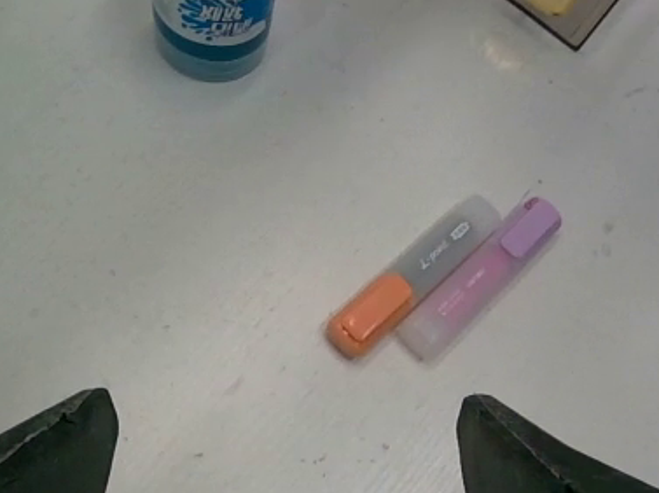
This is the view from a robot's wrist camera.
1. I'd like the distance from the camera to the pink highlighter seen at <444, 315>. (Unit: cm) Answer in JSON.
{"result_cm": 35.2}
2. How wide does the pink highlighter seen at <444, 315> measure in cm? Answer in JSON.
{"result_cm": 2.4}
